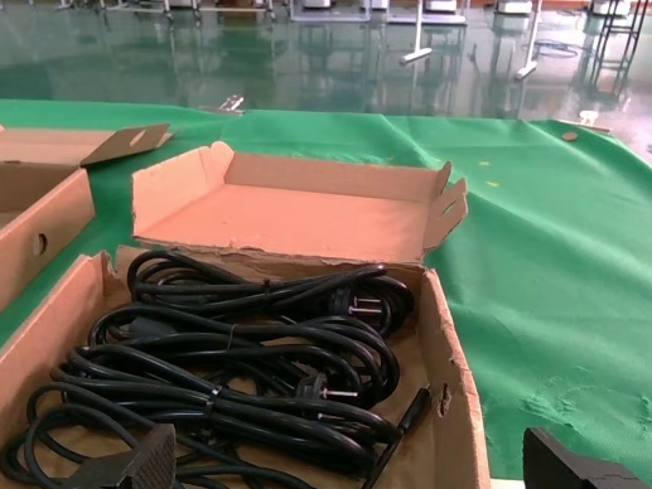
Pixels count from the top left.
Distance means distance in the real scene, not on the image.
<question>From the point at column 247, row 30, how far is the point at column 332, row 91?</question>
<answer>1.54 metres.</answer>
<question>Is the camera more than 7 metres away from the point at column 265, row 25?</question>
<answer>No.</answer>
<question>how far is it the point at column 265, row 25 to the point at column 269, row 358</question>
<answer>4.40 metres.</answer>
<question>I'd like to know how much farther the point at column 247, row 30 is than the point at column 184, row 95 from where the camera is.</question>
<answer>1.15 metres.</answer>
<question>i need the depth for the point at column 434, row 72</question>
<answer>3.28 metres.</answer>
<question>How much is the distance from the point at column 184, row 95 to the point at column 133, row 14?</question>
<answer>2.15 metres.</answer>
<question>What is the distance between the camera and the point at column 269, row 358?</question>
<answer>0.31 metres.</answer>
